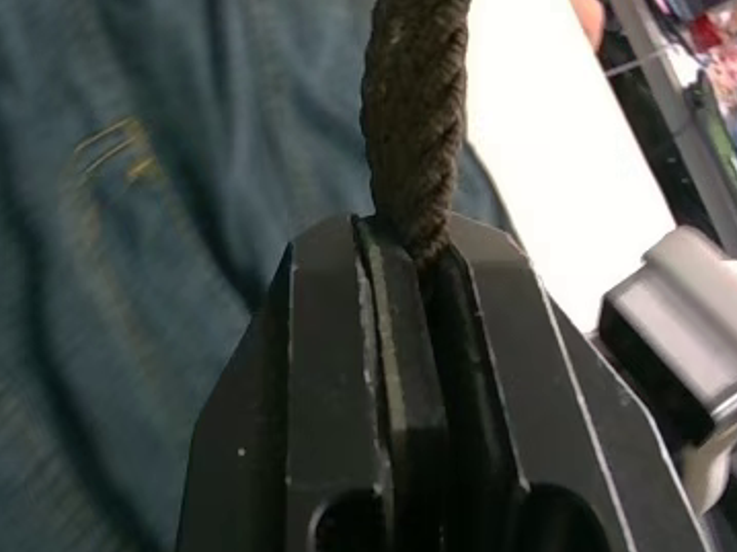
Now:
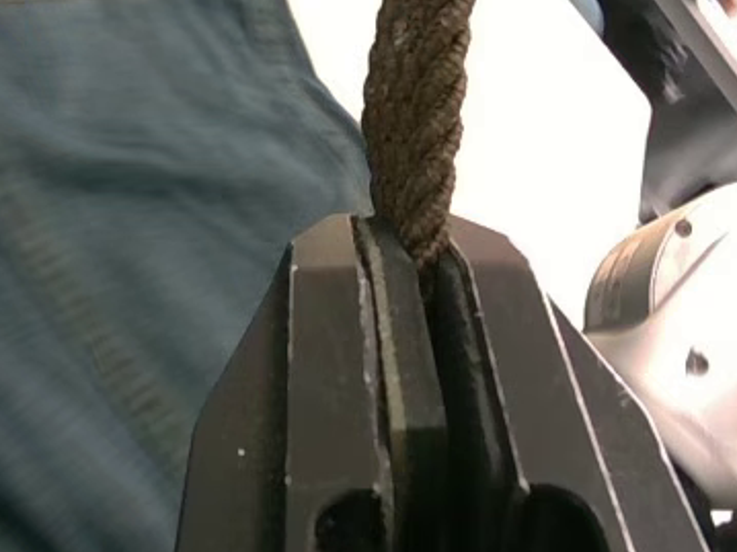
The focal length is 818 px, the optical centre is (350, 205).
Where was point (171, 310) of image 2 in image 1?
hidden
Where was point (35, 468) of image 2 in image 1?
hidden
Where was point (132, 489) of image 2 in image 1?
hidden
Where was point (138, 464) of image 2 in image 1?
hidden
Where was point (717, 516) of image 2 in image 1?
out of view
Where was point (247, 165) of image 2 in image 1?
hidden
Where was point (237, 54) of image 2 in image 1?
hidden
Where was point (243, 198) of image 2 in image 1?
hidden
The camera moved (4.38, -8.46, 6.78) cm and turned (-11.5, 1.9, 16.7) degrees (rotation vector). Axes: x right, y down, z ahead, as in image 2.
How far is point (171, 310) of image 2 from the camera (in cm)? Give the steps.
Match in image 1: hidden, so can't triangulate
Estimated depth ≈ 25.2 cm
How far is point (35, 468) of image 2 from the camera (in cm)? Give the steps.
Match in image 1: hidden, so can't triangulate
Estimated depth ≈ 19.9 cm
